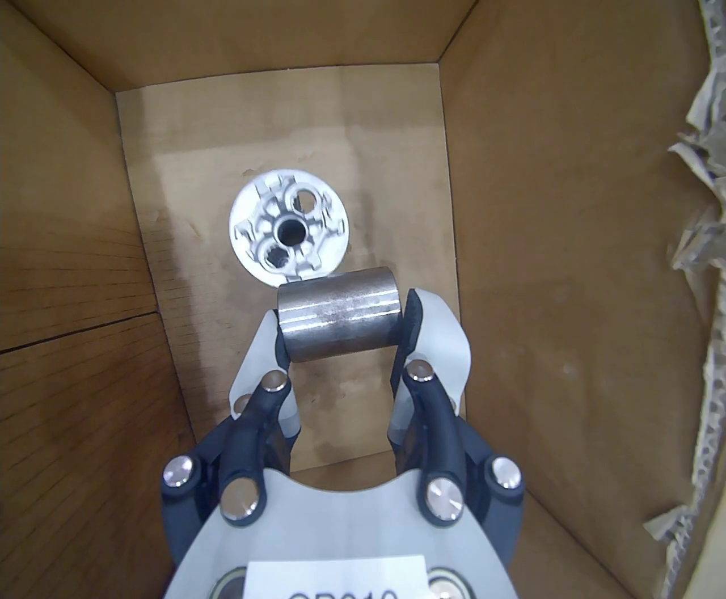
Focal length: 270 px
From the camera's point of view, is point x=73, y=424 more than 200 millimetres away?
no

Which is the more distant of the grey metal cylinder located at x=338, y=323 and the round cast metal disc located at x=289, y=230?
the round cast metal disc

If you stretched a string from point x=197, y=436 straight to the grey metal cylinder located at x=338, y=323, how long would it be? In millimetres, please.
approx. 162 millimetres

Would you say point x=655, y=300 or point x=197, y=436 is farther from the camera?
point x=197, y=436

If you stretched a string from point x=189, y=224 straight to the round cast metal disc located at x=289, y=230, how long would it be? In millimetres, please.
approx. 84 millimetres

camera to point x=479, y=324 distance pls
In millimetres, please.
approx. 191 millimetres

